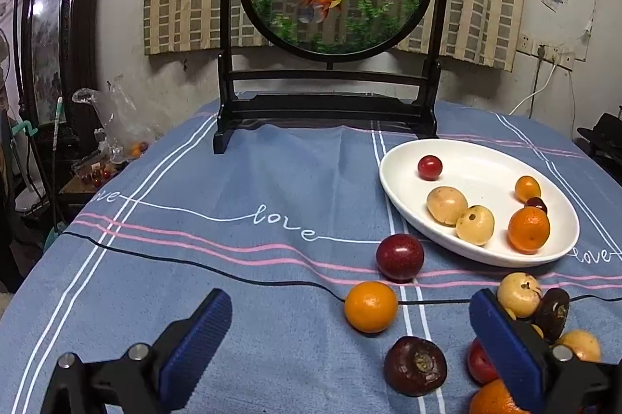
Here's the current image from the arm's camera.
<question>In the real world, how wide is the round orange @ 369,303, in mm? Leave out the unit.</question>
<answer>36</answer>
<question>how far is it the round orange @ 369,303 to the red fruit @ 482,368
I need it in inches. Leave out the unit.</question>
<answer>3.5</answer>
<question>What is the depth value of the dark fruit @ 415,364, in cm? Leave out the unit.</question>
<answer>16.4</answer>
